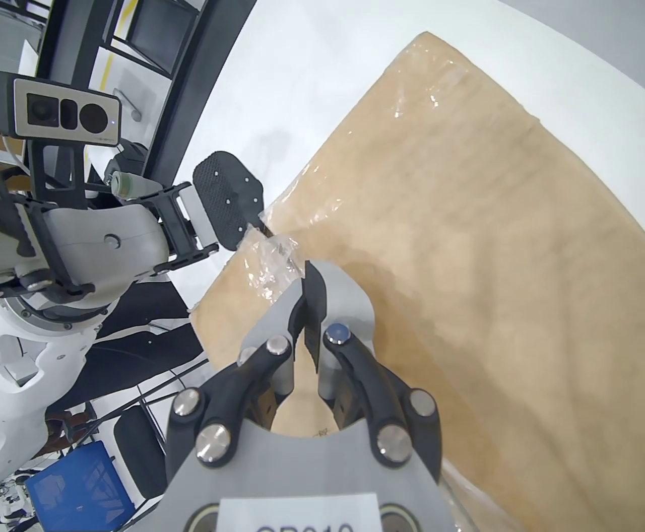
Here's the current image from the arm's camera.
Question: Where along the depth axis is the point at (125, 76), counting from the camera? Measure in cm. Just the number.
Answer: 137.0

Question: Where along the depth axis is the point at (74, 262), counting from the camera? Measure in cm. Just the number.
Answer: 10.9

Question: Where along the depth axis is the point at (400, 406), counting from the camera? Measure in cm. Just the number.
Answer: 6.6

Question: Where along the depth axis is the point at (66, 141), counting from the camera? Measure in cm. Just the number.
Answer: 14.6

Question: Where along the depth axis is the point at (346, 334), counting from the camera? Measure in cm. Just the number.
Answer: 8.1

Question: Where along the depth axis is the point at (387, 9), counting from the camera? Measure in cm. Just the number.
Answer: 25.4

